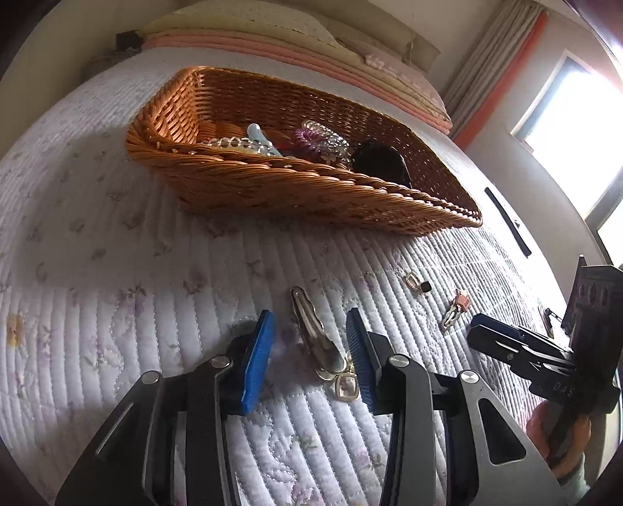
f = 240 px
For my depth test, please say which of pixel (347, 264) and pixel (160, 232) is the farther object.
pixel (347, 264)
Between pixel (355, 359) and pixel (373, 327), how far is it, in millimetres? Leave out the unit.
49
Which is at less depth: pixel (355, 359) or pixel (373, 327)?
pixel (355, 359)
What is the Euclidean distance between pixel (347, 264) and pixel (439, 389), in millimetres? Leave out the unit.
110
